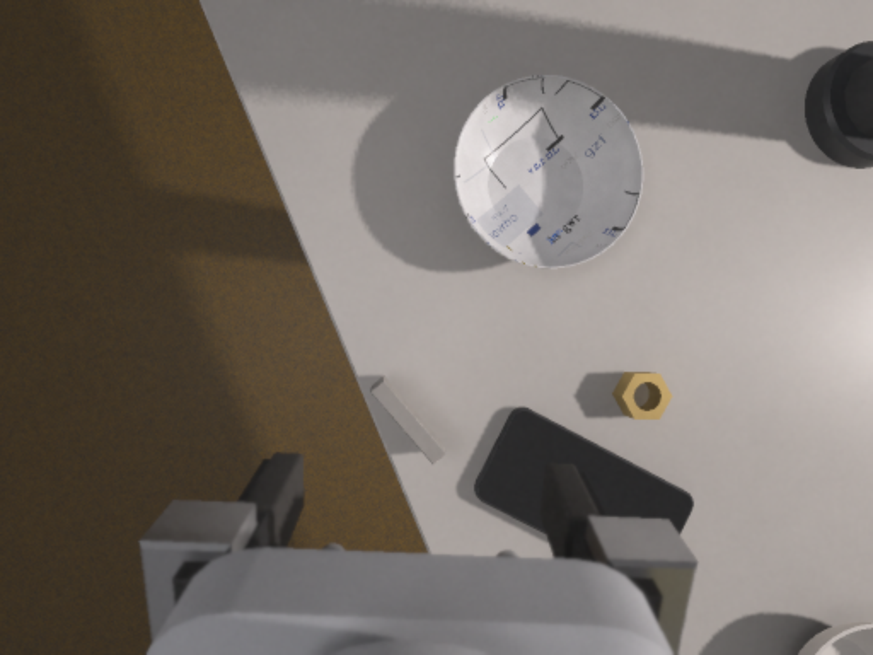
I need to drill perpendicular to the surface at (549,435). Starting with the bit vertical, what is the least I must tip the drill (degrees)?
0°
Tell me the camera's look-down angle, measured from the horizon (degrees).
85°
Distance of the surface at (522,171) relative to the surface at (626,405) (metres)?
0.182 m
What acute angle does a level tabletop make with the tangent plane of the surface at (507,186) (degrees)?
0°
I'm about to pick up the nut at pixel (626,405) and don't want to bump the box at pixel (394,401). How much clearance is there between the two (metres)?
0.130 m
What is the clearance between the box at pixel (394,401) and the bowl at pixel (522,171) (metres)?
0.110 m
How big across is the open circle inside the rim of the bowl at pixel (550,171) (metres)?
0.125 m
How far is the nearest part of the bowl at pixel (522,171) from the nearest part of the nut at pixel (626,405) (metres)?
0.088 m
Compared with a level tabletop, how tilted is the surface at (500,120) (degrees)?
42°
